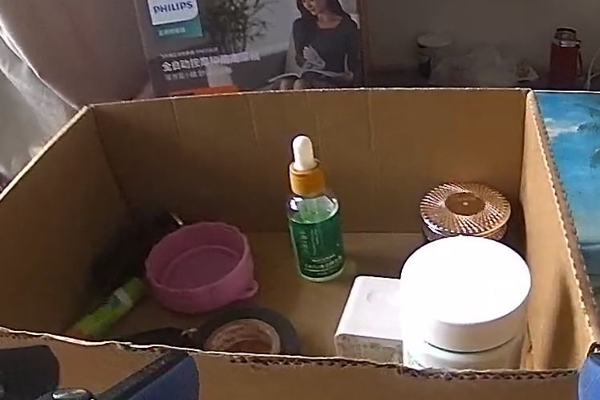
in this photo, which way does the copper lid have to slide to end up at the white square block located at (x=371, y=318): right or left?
left

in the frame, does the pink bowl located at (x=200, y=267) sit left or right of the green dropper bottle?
left

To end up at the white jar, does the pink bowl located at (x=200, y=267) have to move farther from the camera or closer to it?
closer

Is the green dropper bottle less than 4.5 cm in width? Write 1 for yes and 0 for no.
1

